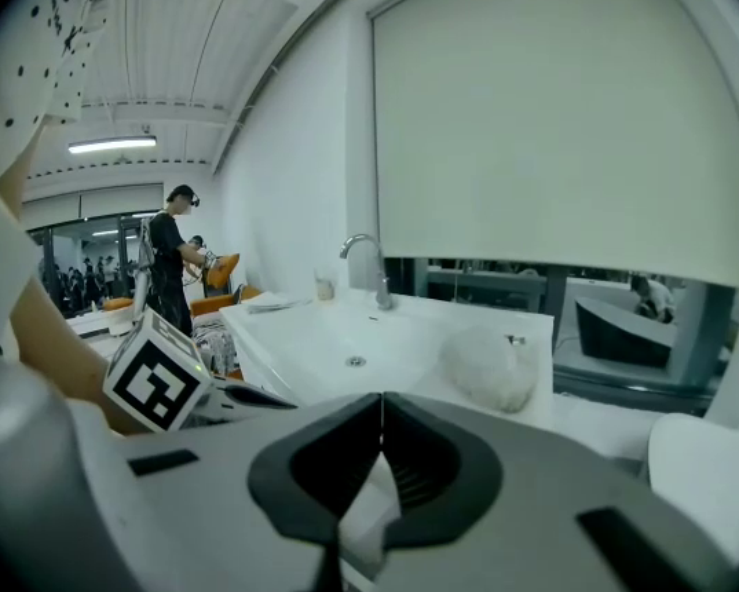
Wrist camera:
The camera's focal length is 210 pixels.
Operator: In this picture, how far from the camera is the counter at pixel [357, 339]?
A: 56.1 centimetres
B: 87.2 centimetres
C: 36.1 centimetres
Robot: A
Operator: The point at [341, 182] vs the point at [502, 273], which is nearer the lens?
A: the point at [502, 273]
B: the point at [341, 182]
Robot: B
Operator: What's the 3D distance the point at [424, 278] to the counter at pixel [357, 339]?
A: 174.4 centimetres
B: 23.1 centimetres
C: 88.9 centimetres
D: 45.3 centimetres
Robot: C
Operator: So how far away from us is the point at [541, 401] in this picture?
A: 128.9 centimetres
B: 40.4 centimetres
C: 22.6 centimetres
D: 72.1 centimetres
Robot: C
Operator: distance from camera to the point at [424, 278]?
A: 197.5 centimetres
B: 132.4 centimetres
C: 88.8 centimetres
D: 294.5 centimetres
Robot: B
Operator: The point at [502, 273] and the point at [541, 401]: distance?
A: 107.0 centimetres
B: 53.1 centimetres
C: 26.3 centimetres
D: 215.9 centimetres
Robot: A
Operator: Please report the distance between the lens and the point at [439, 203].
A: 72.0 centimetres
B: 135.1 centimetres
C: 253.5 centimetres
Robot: A
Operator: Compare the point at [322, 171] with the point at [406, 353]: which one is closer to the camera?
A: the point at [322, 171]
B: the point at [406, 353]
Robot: B
